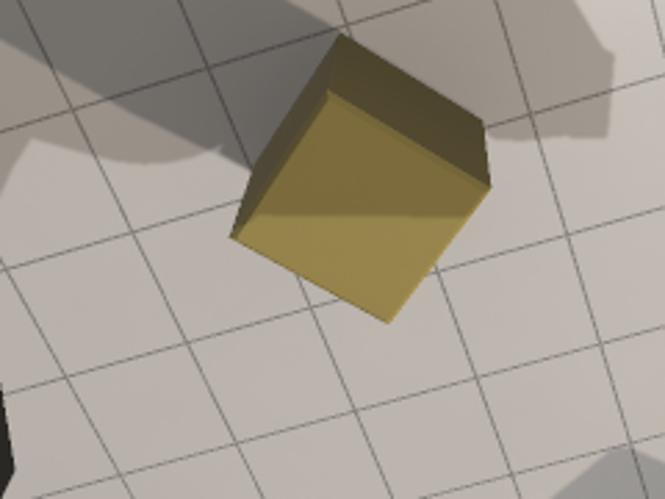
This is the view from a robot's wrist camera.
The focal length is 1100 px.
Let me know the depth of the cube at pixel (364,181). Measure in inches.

Its depth is about 8 in.

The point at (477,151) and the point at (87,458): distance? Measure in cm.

Estimated: 13 cm.

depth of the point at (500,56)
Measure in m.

Looks like 0.23 m.

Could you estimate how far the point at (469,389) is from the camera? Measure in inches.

Around 11 in.

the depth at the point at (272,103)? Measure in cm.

24 cm or so.

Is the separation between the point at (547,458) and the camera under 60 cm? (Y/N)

Y.

